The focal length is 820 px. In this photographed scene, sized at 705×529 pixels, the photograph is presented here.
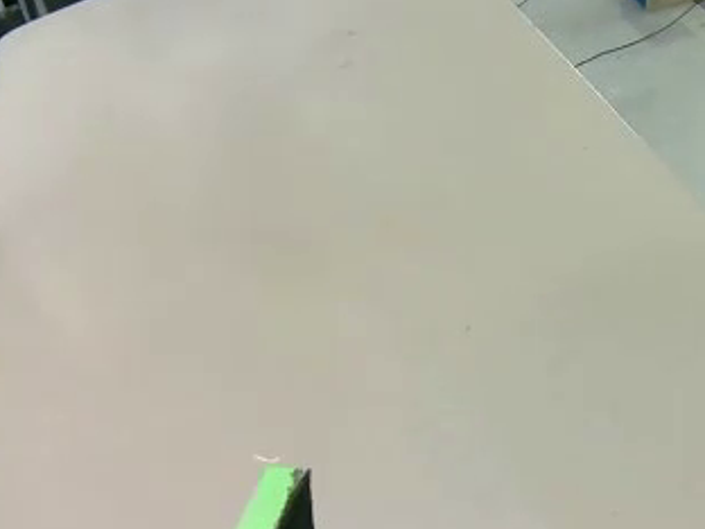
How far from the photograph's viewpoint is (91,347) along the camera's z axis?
616 millimetres

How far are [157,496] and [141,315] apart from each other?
16.3 cm

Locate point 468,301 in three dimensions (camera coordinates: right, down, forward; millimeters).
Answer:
(83, 27, 571)

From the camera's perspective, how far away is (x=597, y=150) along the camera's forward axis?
650mm

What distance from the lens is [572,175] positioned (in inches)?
25.07

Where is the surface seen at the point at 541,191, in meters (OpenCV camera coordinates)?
(0.150, -0.059, 0.631)

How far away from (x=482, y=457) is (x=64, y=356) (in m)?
0.339

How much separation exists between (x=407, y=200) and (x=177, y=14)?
0.486m

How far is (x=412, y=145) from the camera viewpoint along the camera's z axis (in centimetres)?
69.9

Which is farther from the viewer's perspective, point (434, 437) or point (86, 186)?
point (86, 186)

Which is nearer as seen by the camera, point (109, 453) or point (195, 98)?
point (109, 453)

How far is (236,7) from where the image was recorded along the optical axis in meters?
0.944

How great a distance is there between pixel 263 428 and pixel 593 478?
0.715 feet

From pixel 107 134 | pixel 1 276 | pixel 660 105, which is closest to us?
pixel 1 276

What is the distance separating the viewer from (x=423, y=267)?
60.0cm

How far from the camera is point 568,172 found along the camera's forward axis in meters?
0.638

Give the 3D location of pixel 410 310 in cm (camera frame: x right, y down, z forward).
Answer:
(4.1, 3.3, 57.7)

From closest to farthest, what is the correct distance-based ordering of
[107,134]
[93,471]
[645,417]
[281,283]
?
[645,417] < [93,471] < [281,283] < [107,134]

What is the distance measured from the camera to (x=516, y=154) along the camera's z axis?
66.7 centimetres

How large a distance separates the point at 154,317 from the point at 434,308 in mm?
221

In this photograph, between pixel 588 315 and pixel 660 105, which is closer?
pixel 588 315

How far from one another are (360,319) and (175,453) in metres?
0.162

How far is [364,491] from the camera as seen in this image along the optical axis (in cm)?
48.7
